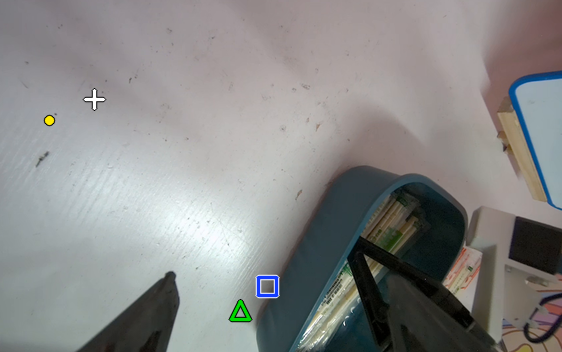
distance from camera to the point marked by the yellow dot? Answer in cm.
13 cm

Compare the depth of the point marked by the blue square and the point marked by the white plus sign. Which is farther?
The point marked by the blue square

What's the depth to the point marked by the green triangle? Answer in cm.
23 cm

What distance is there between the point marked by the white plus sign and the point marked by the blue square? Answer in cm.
21 cm

